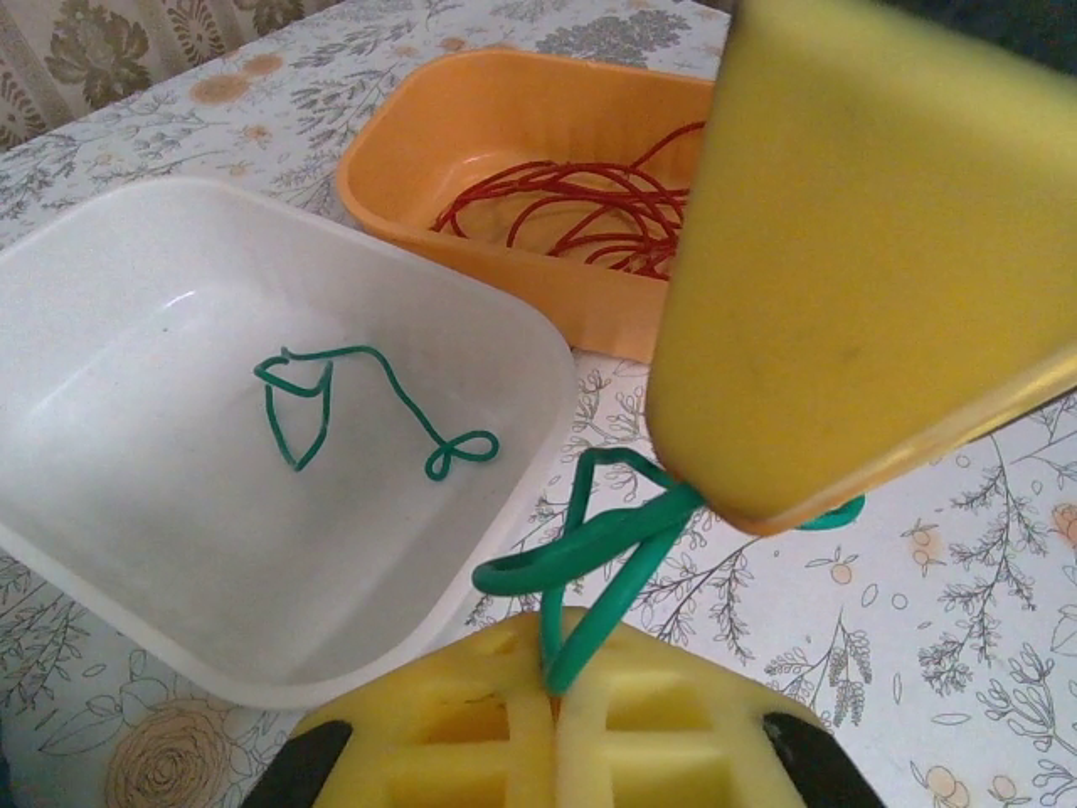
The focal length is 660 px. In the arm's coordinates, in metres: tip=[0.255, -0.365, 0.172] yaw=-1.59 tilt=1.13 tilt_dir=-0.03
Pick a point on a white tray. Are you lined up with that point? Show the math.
White tray: pixel (152, 404)
Spot straight below the gripper: (556, 645)
Offset right in the picture ≈ -0.181 m
Offset up in the picture ≈ 0.157 m
Picture right, in the arm's axes = (cos(yaw), sin(yaw)) = (cos(-1.59), sin(-1.59)) = (-0.019, -1.000)
Picture up, in the arm's axes = (-sin(yaw), cos(yaw)) = (1.000, -0.019)
Move = offset right * picture right + offset up * picture up = -0.181 * (-0.019, -1.000) + 0.157 * (1.000, -0.019) = (0.160, 0.178) m
Goal = tip + move = (0.255, -0.365) + (0.160, 0.178) = (0.415, -0.187) m
Distance to move = sqrt(0.160^2 + 0.178^2) = 0.239 m
Lined up (within 0.02 m)? 0.239 >= 0.02, so no
